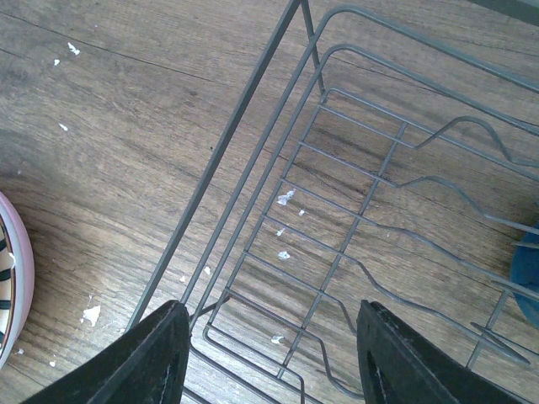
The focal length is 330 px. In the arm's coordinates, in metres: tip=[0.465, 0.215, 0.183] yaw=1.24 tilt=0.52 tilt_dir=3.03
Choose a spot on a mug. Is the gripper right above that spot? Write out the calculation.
Mug: at (529, 282)
Where the gripper would land: (298, 261)
Offset right in the image ≈ 0.147 m
Offset up in the image ≈ -0.008 m
Image right, in the arm's axes = (cos(yaw), sin(yaw)) = (cos(1.24), sin(1.24)) = (0.325, 0.946)
Image up, in the arm's axes = (-sin(yaw), cos(yaw)) = (-0.946, 0.325)
Move = offset right * image right + offset up * image up = 0.147 * (0.325, 0.946) + (-0.008) * (-0.946, 0.325) = (0.055, 0.136) m
New position = tip + move = (0.465, 0.215) + (0.055, 0.136) = (0.520, 0.351) m
Distance to move = sqrt(0.055^2 + 0.136^2) = 0.147 m
Lined up (within 0.02 m)? 0.147 >= 0.02, so no
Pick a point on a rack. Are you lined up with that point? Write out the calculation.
Rack: at (337, 261)
Where the gripper would land: (298, 261)
Offset right in the image ≈ 0.029 m
Offset up in the image ≈ 0.002 m
Image right, in the arm's axes = (cos(yaw), sin(yaw)) = (cos(1.24), sin(1.24)) = (0.325, 0.946)
Image up, in the arm's axes = (-sin(yaw), cos(yaw)) = (-0.946, 0.325)
Move = offset right * image right + offset up * image up = 0.029 * (0.325, 0.946) + 0.002 * (-0.946, 0.325) = (0.008, 0.028) m
New position = tip + move = (0.465, 0.215) + (0.008, 0.028) = (0.473, 0.243) m
Distance to move = sqrt(0.008^2 + 0.028^2) = 0.029 m
Lined up (within 0.02 m)? 0.029 >= 0.02, so no
